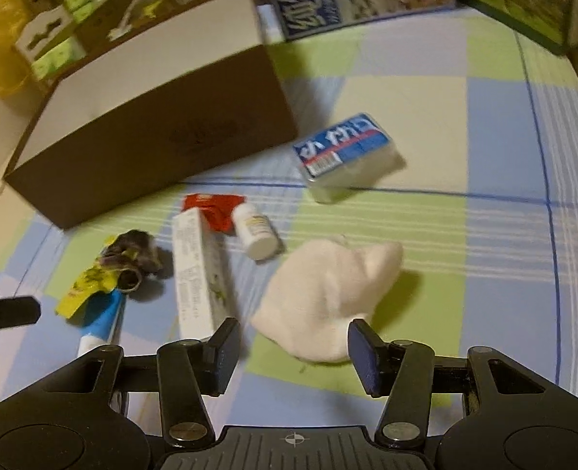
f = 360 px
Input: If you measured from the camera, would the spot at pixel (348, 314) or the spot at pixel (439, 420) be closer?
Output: the spot at pixel (439, 420)
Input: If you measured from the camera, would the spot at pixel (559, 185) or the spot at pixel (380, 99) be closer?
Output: the spot at pixel (559, 185)
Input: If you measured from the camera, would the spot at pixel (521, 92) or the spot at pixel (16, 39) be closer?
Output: the spot at pixel (521, 92)
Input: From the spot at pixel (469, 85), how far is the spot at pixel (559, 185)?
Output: 162 mm
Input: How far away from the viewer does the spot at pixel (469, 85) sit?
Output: 351 mm
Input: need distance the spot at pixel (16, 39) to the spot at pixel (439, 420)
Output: 1832 mm
